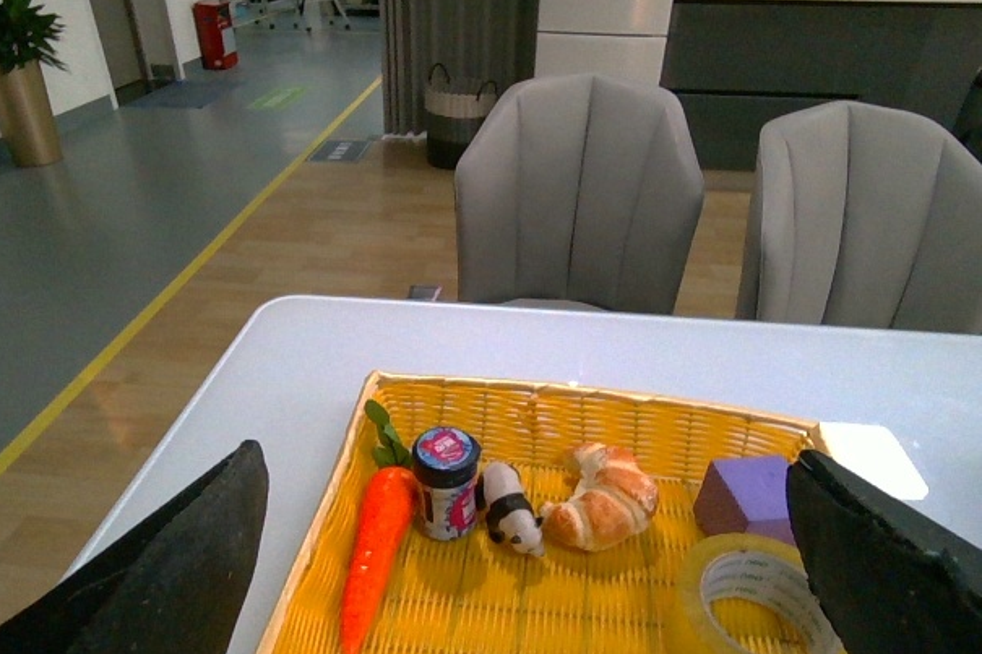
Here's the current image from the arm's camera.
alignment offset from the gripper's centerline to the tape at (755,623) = right by 193mm; down by 324mm
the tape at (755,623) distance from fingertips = 428mm
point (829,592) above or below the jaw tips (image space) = below
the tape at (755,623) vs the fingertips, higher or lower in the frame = lower
